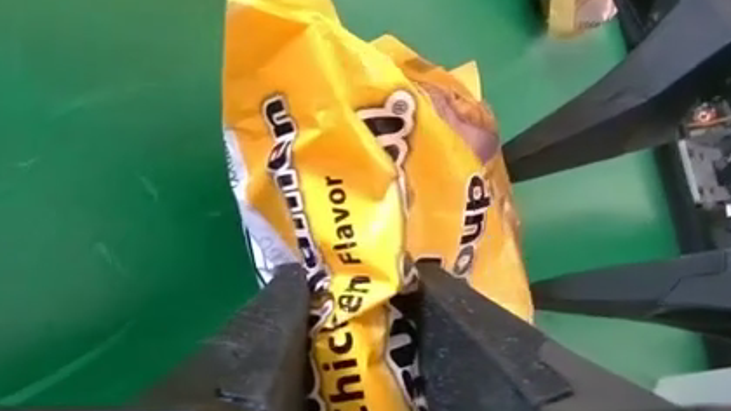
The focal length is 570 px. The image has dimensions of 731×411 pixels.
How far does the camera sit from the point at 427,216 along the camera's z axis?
0.357 feet

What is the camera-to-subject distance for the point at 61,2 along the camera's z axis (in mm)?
101

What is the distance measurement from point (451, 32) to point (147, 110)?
149mm

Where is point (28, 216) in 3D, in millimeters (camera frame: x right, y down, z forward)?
(-57, 2, 89)

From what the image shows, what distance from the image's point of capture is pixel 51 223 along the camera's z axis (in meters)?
0.09

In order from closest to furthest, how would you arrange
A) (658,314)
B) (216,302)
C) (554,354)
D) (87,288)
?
(554,354)
(87,288)
(216,302)
(658,314)

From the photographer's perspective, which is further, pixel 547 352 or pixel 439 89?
pixel 439 89

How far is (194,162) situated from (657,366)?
0.31 meters

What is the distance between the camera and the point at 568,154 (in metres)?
0.18

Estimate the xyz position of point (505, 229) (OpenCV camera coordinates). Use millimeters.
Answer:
(30, 5, 126)

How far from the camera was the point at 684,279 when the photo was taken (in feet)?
0.48

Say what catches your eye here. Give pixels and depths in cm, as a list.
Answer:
- packet [357,222]: 9.8 cm

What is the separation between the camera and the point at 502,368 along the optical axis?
0.227 feet

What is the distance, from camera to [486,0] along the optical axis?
0.859 ft

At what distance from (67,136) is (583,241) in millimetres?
263

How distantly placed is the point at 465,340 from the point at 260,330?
1.11 inches

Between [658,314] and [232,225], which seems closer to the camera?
[232,225]

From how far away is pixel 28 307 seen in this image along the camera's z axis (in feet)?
0.28
